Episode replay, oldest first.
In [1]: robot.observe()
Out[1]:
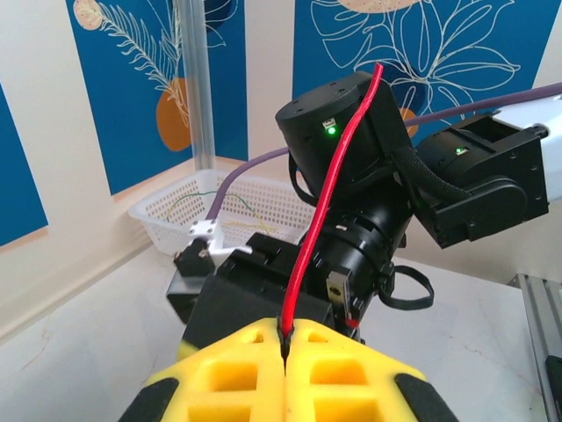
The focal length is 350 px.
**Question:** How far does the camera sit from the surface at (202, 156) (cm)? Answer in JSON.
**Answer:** {"answer_cm": 85.7}

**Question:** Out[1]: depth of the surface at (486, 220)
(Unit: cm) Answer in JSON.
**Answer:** {"answer_cm": 20.0}

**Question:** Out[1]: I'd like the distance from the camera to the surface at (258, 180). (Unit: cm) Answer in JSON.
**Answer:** {"answer_cm": 78.9}

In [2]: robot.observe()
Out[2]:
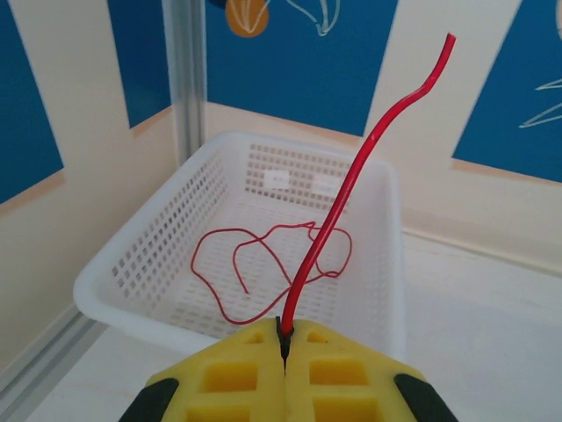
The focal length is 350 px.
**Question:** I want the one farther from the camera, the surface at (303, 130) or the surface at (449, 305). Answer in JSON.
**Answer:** {"answer": "surface at (303, 130)"}

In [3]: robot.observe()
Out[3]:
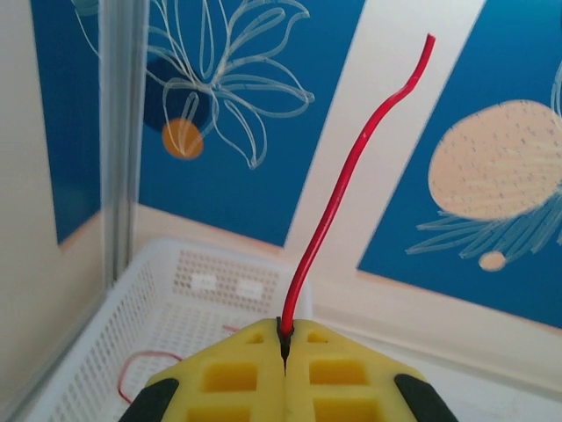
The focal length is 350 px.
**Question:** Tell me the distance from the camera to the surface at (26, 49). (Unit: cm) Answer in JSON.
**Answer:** {"answer_cm": 30.3}

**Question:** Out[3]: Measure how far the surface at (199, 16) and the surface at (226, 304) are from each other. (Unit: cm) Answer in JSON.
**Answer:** {"answer_cm": 42.3}

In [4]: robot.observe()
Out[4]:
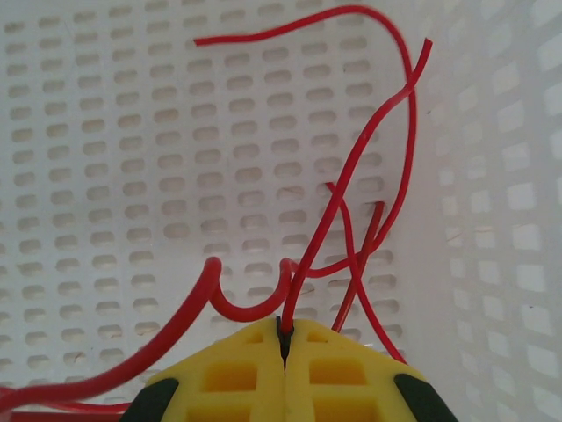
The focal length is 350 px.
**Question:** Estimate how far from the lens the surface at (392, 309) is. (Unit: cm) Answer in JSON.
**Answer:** {"answer_cm": 13.0}

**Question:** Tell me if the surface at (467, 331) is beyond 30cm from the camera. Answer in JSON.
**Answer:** {"answer": false}

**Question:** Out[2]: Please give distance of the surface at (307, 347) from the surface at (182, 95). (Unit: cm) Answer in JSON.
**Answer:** {"answer_cm": 50.9}

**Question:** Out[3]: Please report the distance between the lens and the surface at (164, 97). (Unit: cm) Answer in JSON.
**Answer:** {"answer_cm": 46.9}

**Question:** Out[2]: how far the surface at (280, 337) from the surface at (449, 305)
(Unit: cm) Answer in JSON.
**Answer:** {"answer_cm": 41.4}

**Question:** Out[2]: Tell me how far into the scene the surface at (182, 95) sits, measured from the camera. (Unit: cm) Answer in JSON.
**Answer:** {"answer_cm": 51.6}

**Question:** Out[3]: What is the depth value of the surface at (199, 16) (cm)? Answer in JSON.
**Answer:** {"answer_cm": 41.4}

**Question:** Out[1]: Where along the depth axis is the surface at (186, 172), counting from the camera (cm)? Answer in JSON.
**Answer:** {"answer_cm": 84.5}

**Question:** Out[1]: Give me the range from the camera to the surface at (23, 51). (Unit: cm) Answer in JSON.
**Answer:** {"answer_cm": 47.2}

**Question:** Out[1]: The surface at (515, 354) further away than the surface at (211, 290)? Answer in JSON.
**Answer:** {"answer": true}

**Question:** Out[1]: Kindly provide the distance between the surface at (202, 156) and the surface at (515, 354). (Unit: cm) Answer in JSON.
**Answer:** {"answer_cm": 73.2}

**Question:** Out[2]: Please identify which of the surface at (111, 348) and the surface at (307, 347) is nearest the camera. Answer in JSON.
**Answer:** {"answer": "surface at (307, 347)"}

